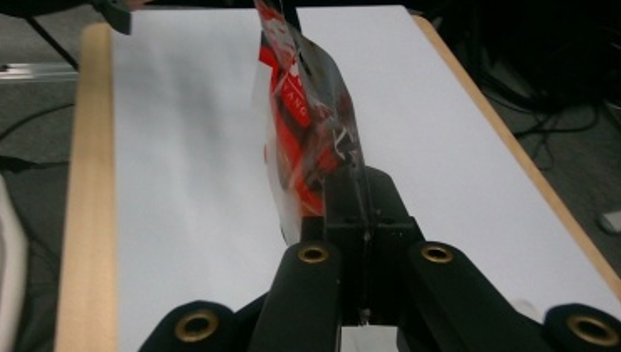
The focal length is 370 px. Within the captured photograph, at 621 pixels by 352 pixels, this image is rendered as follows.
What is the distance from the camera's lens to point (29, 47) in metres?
1.37

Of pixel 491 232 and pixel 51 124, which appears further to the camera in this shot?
pixel 51 124

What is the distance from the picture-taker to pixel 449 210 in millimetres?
427

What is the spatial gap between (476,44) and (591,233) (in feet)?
2.78

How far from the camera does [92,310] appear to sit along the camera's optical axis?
0.33m

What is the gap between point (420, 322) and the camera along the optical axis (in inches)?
2.70

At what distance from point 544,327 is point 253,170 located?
0.38 m

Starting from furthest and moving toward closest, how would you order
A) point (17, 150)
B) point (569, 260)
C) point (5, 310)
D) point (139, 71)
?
point (17, 150) → point (139, 71) → point (569, 260) → point (5, 310)

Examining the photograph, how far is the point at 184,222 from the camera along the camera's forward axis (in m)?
0.37

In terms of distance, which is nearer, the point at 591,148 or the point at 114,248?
the point at 114,248

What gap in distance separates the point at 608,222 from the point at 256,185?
4.473 ft

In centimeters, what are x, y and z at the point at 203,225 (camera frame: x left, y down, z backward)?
(10.9, 5.1, -37.4)

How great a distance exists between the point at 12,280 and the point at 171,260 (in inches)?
6.00

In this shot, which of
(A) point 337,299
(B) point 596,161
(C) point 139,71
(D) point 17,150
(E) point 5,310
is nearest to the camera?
(A) point 337,299

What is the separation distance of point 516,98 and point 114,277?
1674mm

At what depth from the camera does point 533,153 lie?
4.669ft

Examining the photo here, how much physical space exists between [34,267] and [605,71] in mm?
1952

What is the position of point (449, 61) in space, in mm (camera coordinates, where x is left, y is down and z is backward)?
(-241, -198, -625)

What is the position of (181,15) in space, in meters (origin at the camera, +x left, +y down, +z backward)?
(0.200, -0.248, -0.570)

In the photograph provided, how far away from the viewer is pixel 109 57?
52.3 centimetres

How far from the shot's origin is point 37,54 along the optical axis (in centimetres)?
135.6

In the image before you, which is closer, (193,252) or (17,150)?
(193,252)

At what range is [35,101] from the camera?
123.4 cm
